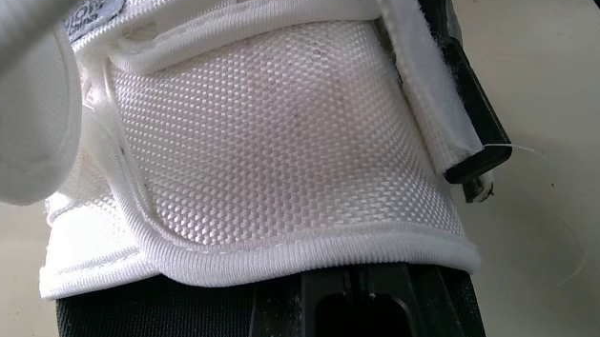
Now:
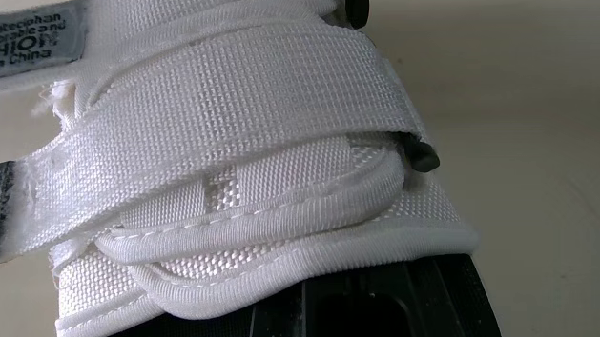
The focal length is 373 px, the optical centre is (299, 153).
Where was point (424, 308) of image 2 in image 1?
on the gripper
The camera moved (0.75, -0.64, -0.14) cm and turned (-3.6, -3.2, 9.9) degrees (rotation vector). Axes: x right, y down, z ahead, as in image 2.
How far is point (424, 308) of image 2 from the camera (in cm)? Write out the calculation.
Match in image 1: it moves with the camera, so can't triangulate
Estimated depth: about 5.7 cm
